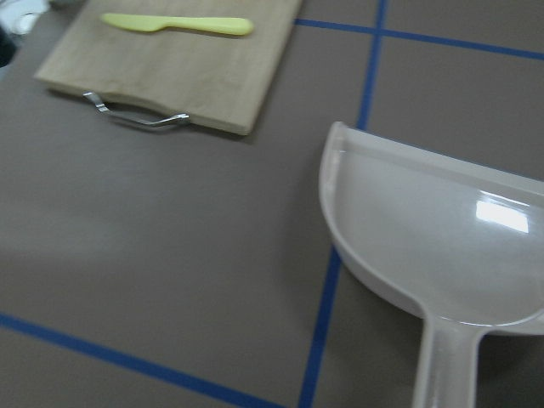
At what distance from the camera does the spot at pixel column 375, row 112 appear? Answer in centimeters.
39.3 cm.
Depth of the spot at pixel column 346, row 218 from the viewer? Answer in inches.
13.7 in.
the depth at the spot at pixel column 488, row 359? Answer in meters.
0.292 m.
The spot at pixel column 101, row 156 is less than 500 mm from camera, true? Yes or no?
Yes.
